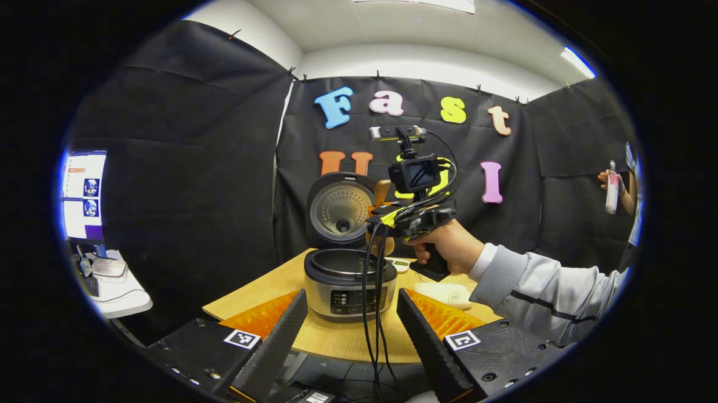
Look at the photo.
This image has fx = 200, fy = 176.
Of the rice cooker located at (x=349, y=288) and the pale flat container located at (x=447, y=294), the lower depth value goes to the rice cooker.
Of the surface at (x=400, y=63) and the surface at (x=251, y=194), the lower depth value goes to the surface at (x=251, y=194).
Of the surface at (x=467, y=169) and the surface at (x=411, y=276), the lower depth value goes to the surface at (x=411, y=276).
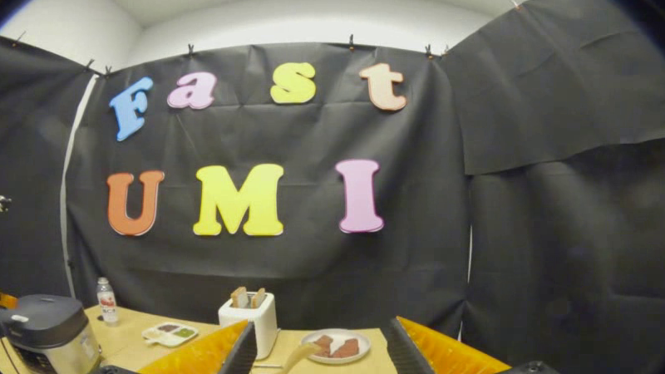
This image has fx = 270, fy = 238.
Of the wooden spoon located at (x=298, y=355) and the surface at (x=361, y=332), the lower depth value goes to the wooden spoon located at (x=298, y=355).
Of the surface at (x=121, y=335) and the surface at (x=473, y=297), the lower depth value goes to the surface at (x=121, y=335).
Of the surface at (x=238, y=180) and the surface at (x=298, y=19), the lower depth value goes to the surface at (x=238, y=180).
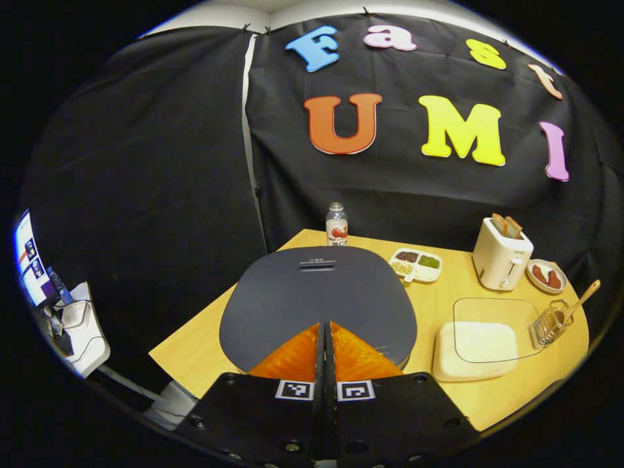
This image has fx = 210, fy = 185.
Of the surface at (x=212, y=134) and the toaster located at (x=502, y=256), the lower depth value goes to the toaster located at (x=502, y=256).
Of the bottle located at (x=337, y=225) and the rice box located at (x=476, y=348), the lower depth value goes to the rice box.
Of the surface at (x=165, y=301) and the divided snack tray located at (x=416, y=264), the lower depth value goes to the divided snack tray located at (x=416, y=264).
